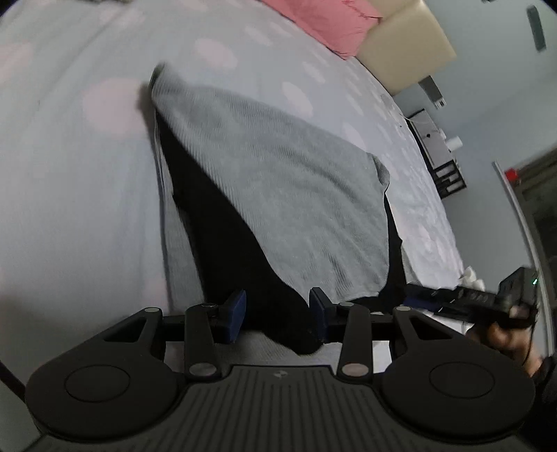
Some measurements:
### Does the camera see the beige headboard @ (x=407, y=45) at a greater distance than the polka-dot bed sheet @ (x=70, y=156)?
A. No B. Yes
B

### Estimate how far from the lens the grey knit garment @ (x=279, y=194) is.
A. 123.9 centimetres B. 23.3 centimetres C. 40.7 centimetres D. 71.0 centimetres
B

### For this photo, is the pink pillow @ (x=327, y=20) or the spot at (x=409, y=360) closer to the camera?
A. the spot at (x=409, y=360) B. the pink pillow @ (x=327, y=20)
A

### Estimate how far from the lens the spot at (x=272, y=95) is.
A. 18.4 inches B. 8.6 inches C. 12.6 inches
C

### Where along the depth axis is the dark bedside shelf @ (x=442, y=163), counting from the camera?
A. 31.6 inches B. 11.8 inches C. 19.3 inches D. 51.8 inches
D

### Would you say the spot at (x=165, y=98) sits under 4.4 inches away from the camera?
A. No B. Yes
A

